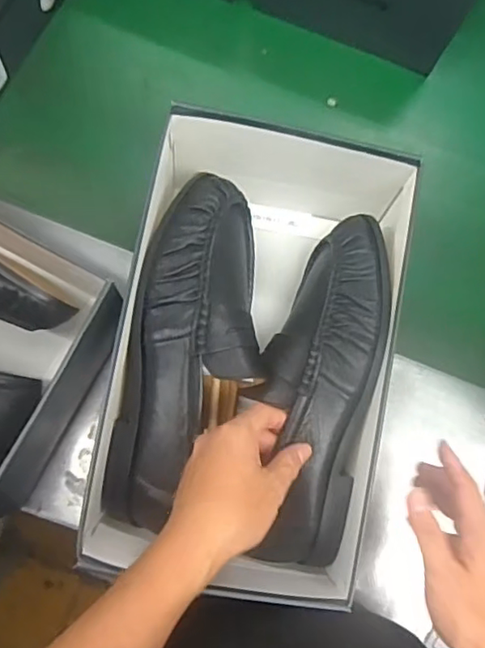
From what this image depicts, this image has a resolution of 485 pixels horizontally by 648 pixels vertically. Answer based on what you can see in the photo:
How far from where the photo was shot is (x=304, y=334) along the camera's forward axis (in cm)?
44.2

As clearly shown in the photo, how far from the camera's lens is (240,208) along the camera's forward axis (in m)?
0.478

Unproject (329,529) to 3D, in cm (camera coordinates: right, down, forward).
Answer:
(6.8, 15.9, 42.3)

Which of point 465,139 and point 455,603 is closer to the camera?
point 455,603

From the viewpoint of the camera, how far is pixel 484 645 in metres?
0.329

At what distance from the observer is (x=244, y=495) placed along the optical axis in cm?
34.9

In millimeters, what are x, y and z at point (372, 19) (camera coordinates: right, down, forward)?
(125, -283, 584)

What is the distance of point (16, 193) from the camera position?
0.547 m

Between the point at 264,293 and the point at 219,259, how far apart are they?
0.099 metres

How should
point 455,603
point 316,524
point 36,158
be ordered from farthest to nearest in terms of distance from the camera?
point 36,158 > point 316,524 > point 455,603

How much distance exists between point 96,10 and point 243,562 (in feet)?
1.728

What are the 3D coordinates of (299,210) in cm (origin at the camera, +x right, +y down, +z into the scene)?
(5.3, -10.1, 54.7)

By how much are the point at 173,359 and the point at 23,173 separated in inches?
10.14

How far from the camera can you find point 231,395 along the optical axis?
0.480 m

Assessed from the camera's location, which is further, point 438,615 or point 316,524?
point 316,524

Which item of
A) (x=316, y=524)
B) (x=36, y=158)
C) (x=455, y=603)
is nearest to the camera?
(x=455, y=603)

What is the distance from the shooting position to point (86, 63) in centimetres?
57.8

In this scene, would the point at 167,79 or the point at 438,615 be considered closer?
the point at 438,615

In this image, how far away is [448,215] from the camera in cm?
60.2

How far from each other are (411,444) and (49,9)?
0.530 m

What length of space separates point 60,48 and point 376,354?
41.8 centimetres

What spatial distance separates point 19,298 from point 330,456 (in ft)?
0.839

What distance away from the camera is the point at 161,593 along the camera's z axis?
0.313 m
